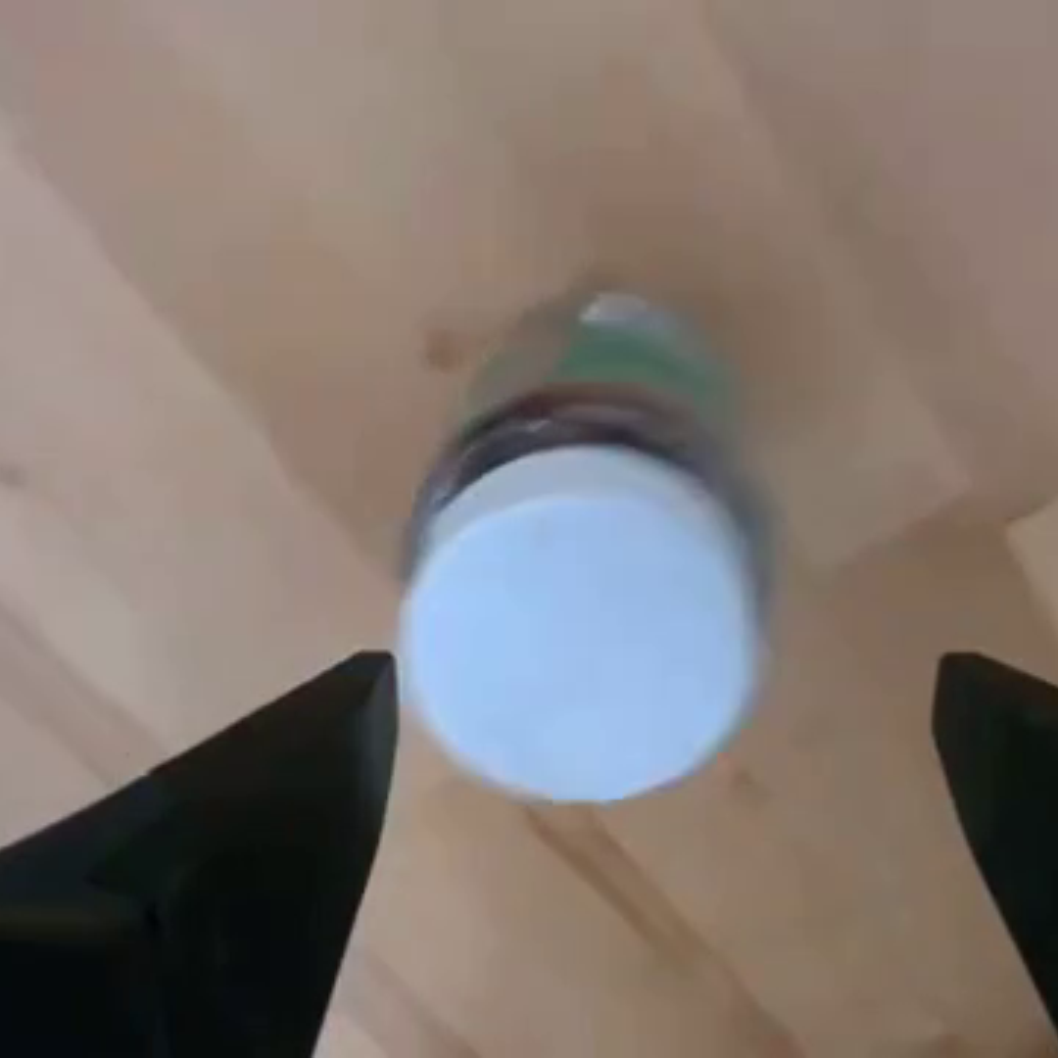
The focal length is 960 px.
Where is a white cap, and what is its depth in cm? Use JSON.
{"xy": [583, 621], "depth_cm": 13.0}
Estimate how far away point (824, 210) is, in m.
0.219
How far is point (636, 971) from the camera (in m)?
0.323
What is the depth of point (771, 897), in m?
0.307
